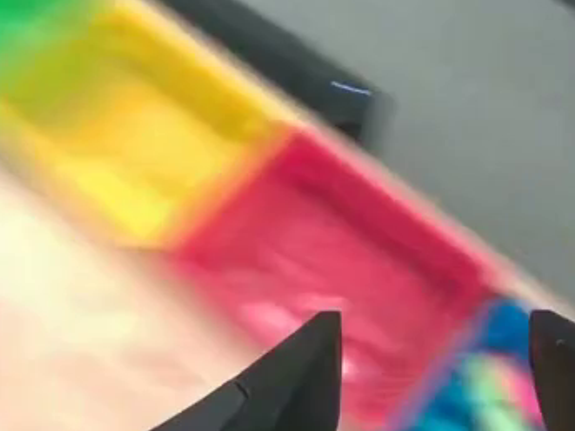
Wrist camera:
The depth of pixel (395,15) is 156.2 cm.
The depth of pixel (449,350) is 27.3 cm.
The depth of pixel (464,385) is 28.8 cm.
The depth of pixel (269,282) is 34.9 cm.
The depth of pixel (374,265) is 35.0 cm.
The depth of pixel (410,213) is 31.0 cm.
